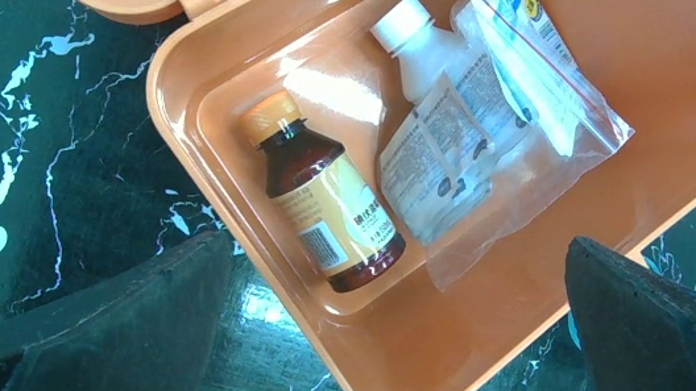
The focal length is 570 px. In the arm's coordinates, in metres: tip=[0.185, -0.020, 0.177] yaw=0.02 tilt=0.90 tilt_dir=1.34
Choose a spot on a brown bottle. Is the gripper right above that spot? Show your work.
Brown bottle: pixel (318, 190)
Going straight down, the gripper lands at: (319, 212)
Offset right in the image ≈ -0.001 m
Offset up in the image ≈ 0.010 m
Image right, in the arm's axes = (cos(yaw), sin(yaw)) = (cos(0.02), sin(0.02)) = (1.000, 0.020)
Image up, in the arm's axes = (-sin(yaw), cos(yaw)) = (-0.020, 1.000)
Move = offset right × image right + offset up × image up = -0.001 × (1.000, 0.020) + 0.010 × (-0.020, 1.000) = (-0.001, 0.010) m
New position = tip + move = (0.185, -0.020) + (-0.001, 0.010) = (0.184, -0.010) m
Length of the move = √((-0.001)² + 0.010²) = 0.010 m
Lined up (within 0.02 m)? 0.010 < 0.02, so yes
